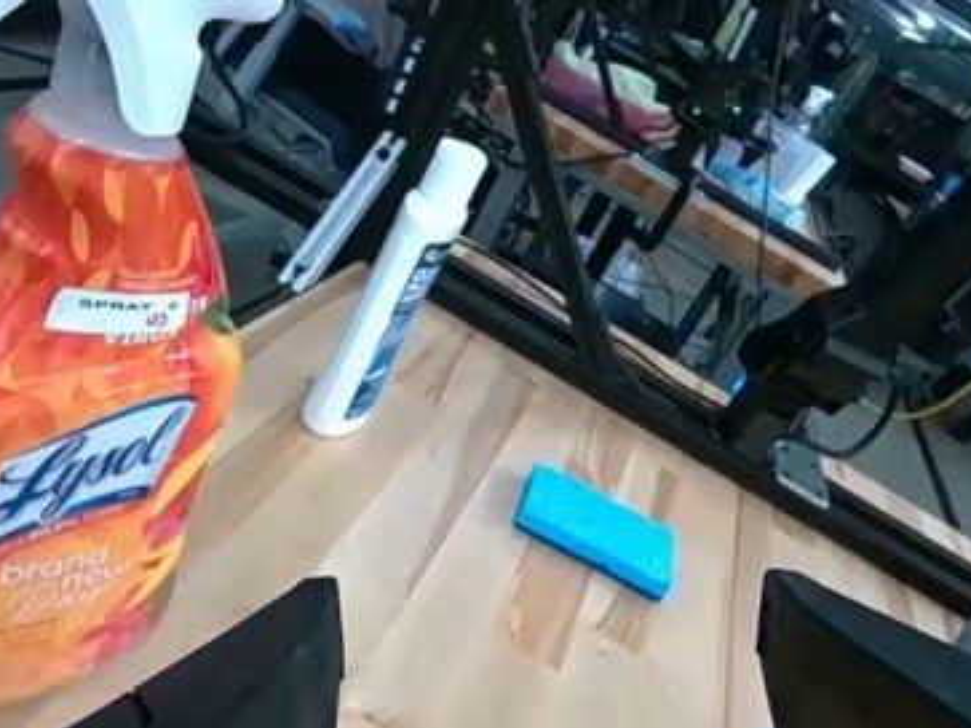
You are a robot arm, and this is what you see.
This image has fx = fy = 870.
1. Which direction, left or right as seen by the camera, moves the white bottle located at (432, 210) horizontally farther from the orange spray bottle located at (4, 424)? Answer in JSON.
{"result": "right"}
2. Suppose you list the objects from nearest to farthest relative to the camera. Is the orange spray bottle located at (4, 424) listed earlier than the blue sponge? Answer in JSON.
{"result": "yes"}
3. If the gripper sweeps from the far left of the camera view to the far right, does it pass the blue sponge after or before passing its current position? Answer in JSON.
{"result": "after"}
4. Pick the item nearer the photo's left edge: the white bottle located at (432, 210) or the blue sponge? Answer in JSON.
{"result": "the white bottle"}
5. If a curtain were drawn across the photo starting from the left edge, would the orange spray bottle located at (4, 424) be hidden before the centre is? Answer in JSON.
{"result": "yes"}
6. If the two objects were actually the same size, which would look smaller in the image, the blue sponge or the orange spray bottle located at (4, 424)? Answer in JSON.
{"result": "the blue sponge"}
